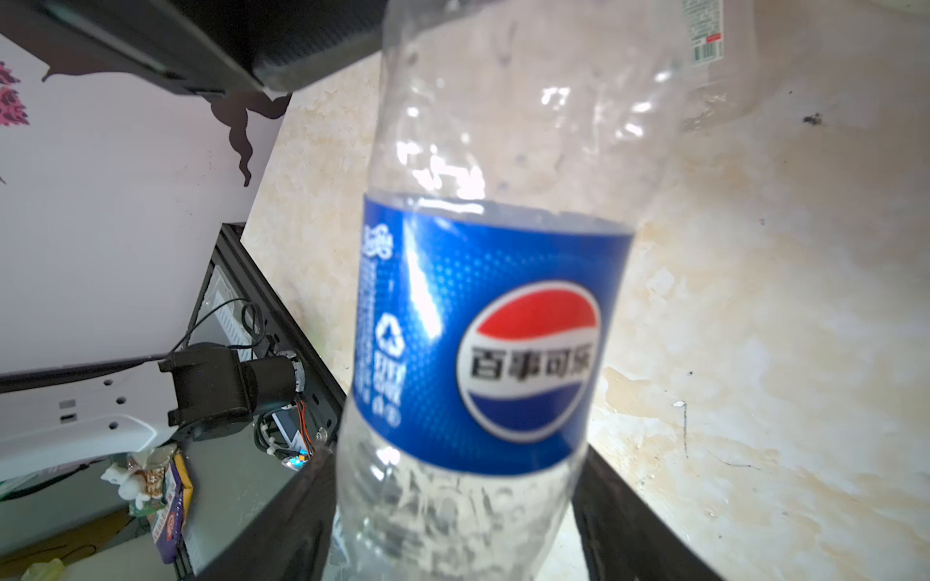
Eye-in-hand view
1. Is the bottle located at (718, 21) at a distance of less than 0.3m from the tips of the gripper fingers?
yes
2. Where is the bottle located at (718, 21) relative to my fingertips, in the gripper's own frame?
right by 0.142m, then up by 0.122m, then forward by 0.144m
